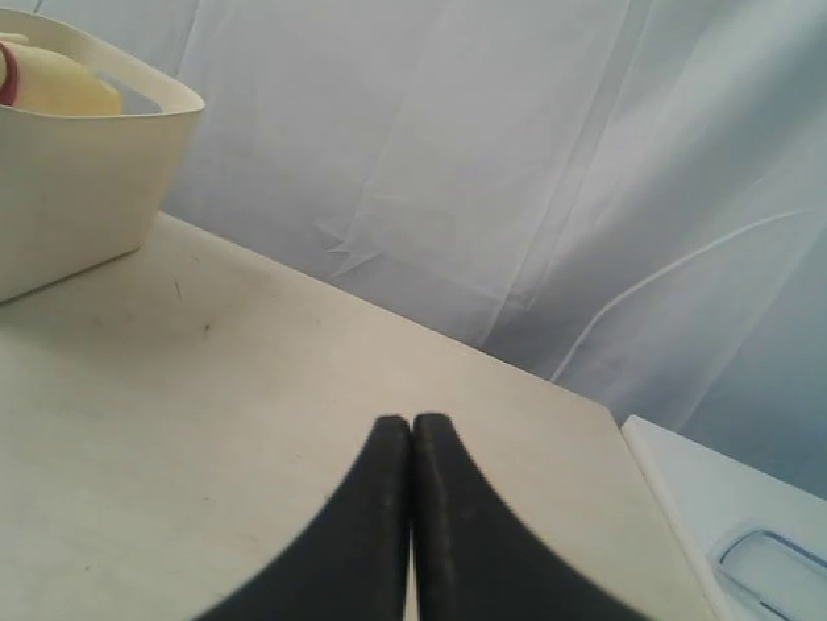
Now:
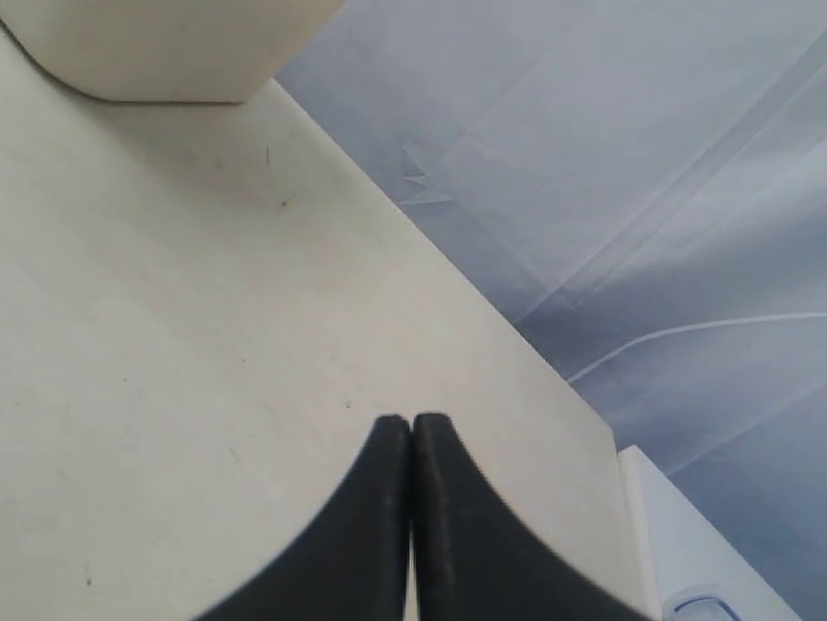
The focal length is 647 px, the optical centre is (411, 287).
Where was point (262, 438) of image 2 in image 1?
[247, 565]
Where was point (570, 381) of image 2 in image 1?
[554, 379]
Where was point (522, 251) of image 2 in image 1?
[460, 275]
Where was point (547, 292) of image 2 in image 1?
[498, 303]
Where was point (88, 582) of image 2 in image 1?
out of view
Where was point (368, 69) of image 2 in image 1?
[253, 167]
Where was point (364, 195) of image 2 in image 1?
[288, 285]
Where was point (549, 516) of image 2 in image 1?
[568, 519]
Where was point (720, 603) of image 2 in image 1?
[766, 533]
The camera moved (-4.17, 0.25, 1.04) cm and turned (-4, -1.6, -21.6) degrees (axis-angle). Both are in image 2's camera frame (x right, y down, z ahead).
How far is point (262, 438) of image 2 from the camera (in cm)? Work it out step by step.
Same point in image 1: (247, 565)
Lens distortion: small
Corrected for the turn = (247, 565) rotated by (4, 1.6, 21.6) degrees = (190, 439)
Shift in x = 190 - 262 = -72 px
Pixels from centre = 190 - 411 = -221 px
Depth = (focal length * move right - pixels from centre * move ahead) / shift = (647 * (-4.17) - (-221) * 1.04) / (-72) = (-2697.99 - (-229.84)) / (-72) = -2468.15 / (-72) = 34.3 cm
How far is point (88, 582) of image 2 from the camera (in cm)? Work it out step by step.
Same point in image 1: out of view, so can't triangulate
Estimated depth ≈ 24.4 cm
